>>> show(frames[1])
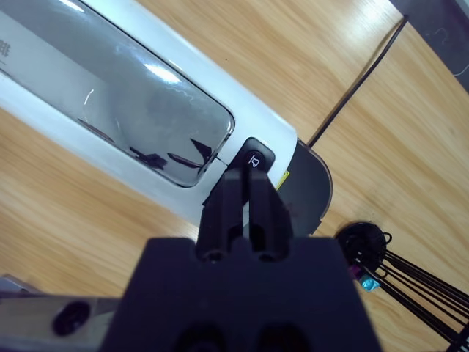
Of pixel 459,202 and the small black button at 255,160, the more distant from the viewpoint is pixel 459,202.
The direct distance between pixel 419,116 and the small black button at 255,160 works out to 16.3 in.
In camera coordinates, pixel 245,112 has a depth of 4.9 in.
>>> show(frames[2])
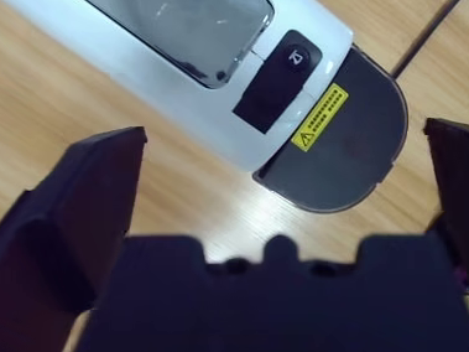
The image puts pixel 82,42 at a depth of 7.3 in.
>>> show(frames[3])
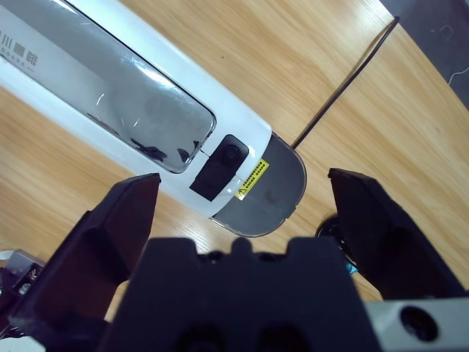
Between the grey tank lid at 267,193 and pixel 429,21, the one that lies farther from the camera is pixel 429,21.
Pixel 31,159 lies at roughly 12.9 in from the camera.
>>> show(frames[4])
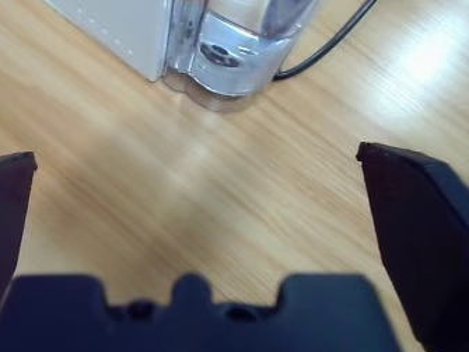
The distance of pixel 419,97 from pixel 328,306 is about 13.5 in.
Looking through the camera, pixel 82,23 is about 11.6 in away.
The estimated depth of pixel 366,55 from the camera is 14.3 in.
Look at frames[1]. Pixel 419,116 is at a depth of 14.9 in.
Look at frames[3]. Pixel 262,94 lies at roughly 14.2 in from the camera.
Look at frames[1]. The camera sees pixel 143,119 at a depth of 4.4 in.
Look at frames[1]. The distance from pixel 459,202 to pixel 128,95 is 23.3 in.
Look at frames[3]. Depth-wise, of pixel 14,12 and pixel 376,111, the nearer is pixel 14,12.
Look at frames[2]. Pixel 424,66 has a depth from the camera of 14.9 in.
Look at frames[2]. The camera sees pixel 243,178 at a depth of 15.7 in.
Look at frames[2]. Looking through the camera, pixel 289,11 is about 6.5 in away.
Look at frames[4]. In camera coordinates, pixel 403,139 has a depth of 13.5 in.
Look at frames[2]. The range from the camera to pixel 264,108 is 6.7 in.
